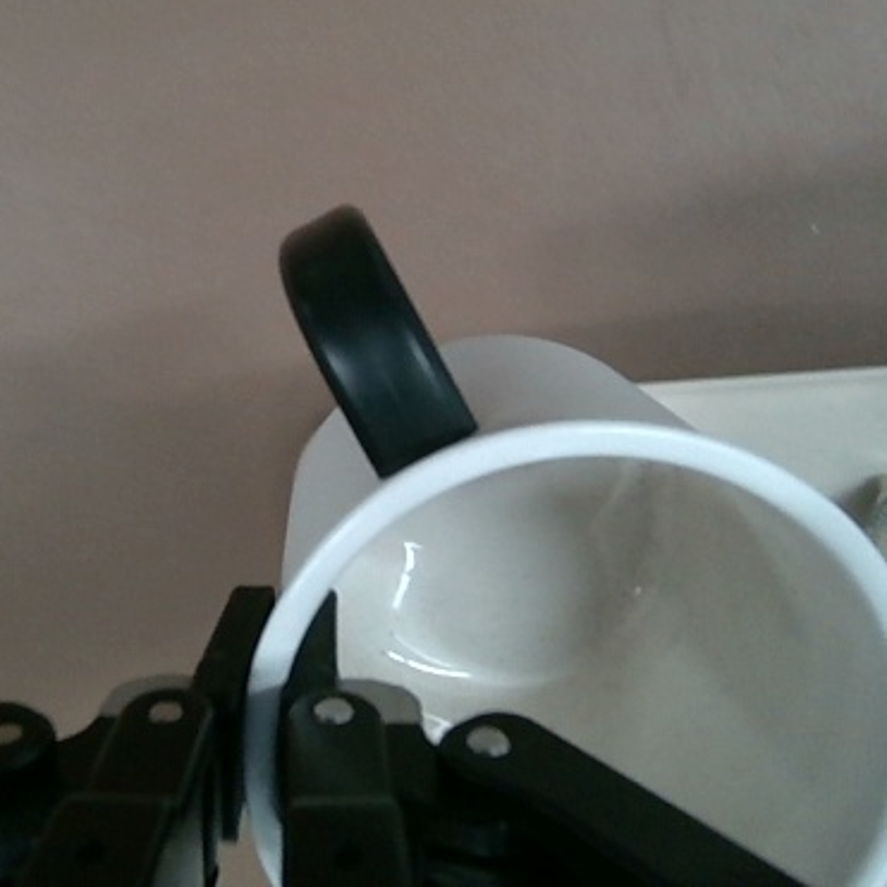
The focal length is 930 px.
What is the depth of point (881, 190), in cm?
32.6
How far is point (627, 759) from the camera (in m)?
0.186
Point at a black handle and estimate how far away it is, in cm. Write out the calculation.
Location: (362, 326)
Opposite edges: (306, 224), (428, 452)
Span in pixels = sqrt((428 - 306)^2 + (452 - 224)^2) = 259 px
Physical span: about 3.6 cm
Depth = focal length * physical span / span in pixels = 930 * 3.6 / 259 = 12.9 cm
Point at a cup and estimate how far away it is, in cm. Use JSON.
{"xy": [570, 563], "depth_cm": 20.7}
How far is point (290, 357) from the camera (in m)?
0.340
